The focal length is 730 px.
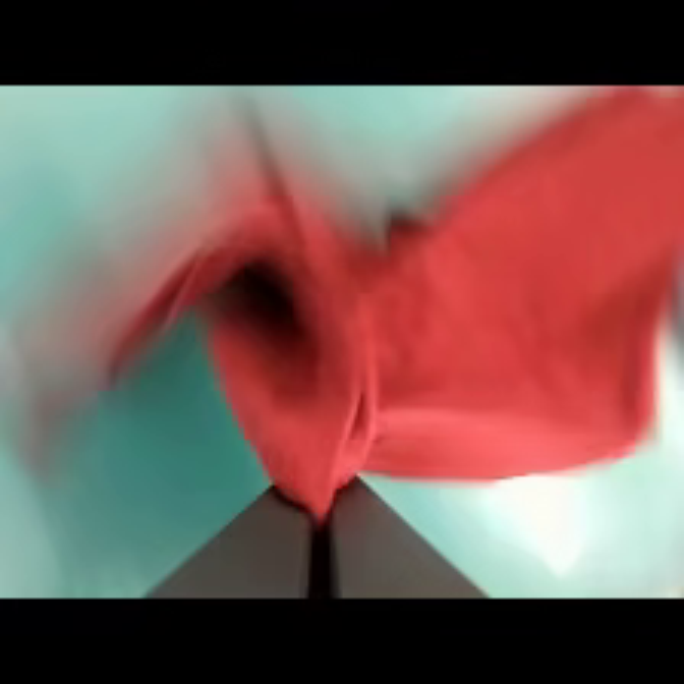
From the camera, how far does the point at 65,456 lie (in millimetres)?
543

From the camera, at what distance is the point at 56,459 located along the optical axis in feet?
1.772

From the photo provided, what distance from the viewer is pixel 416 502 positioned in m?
0.601
